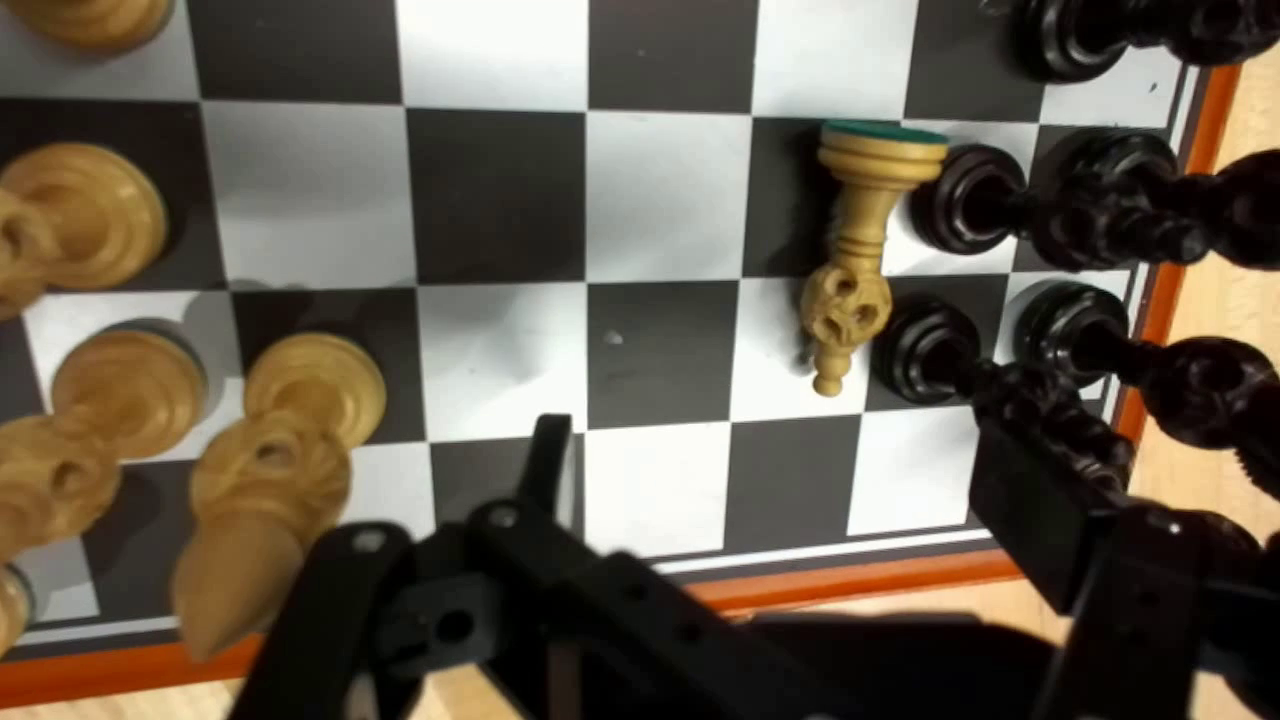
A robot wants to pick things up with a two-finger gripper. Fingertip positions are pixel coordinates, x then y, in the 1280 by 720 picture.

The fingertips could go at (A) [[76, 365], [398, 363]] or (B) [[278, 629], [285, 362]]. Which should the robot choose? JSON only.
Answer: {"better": "B", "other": "misses"}

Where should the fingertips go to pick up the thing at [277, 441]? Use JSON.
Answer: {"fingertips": [[104, 507], [405, 489]]}

